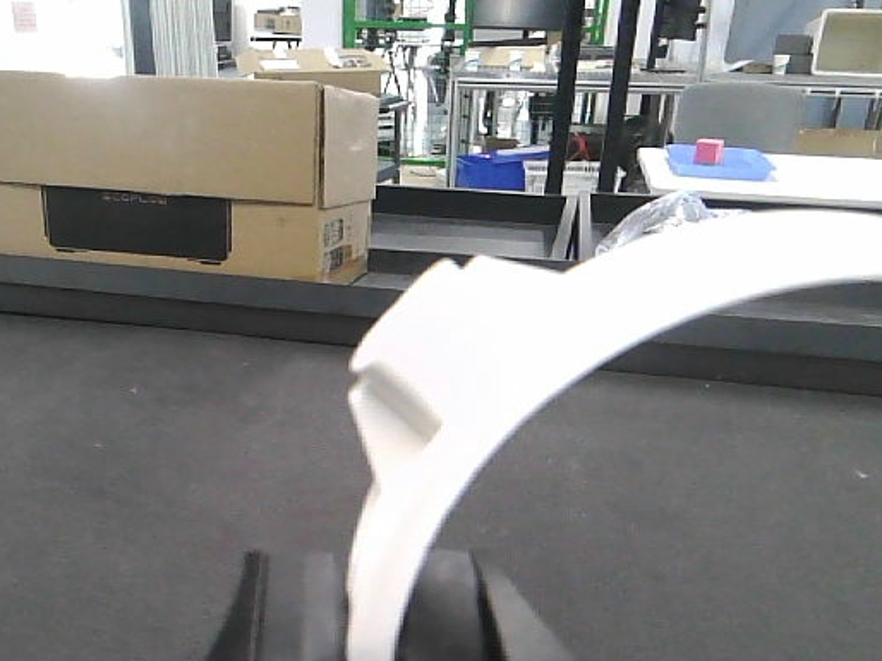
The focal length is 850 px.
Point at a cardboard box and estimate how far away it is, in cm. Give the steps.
Position in the image: (120, 170)
Edge pixels: (158, 265), (165, 78)
Size in the image = √((165 − 158)² + (265 − 78)²) = 187 px
True size ≈ 21.2 cm
Distance = focal length × true size ÷ size in the image = 850 × 21.2 ÷ 187 = 96.4 cm
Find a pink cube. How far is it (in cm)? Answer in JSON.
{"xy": [707, 150], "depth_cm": 207.3}
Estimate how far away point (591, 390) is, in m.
0.884
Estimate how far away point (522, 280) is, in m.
0.100
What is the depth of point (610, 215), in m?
1.720
